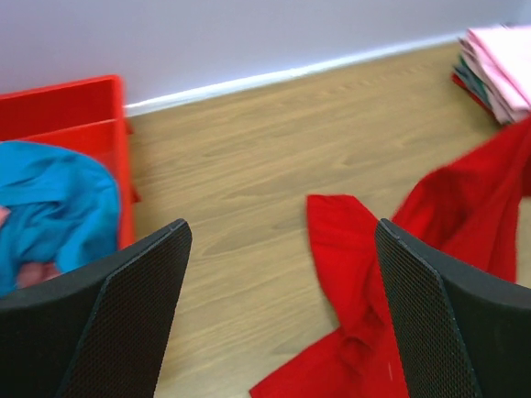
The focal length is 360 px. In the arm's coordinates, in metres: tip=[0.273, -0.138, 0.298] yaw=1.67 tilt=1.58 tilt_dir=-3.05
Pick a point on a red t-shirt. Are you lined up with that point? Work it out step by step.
Red t-shirt: at (367, 270)
Spot straight below the gripper: (289, 381)
Offset right in the picture ~ 0.093 m
Offset up in the picture ~ 0.121 m
Picture right, in the arm's axes = (cos(yaw), sin(yaw)) = (cos(1.67), sin(1.67)) = (-0.099, 0.995)
Picture up, in the arm's axes = (-sin(yaw), cos(yaw)) = (-0.995, -0.099)
Move = offset right * picture right + offset up * picture up = 0.093 * (-0.099, 0.995) + 0.121 * (-0.995, -0.099) = (-0.130, 0.081) m
New position = tip + move = (0.273, -0.138) + (-0.130, 0.081) = (0.143, -0.057) m
Distance to move = sqrt((-0.130)**2 + 0.081**2) = 0.153 m
Lined up (within 0.02 m)? 0.153 >= 0.02, so no
